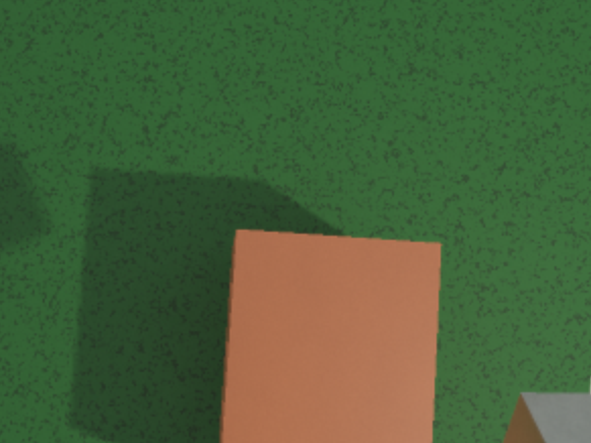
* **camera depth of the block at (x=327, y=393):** 18.1 centimeters
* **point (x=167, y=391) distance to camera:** 24.0 centimeters
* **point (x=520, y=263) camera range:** 25.9 centimeters
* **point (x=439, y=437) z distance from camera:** 24.8 centimeters
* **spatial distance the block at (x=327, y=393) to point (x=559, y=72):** 15.7 centimeters
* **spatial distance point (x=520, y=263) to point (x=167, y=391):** 13.3 centimeters
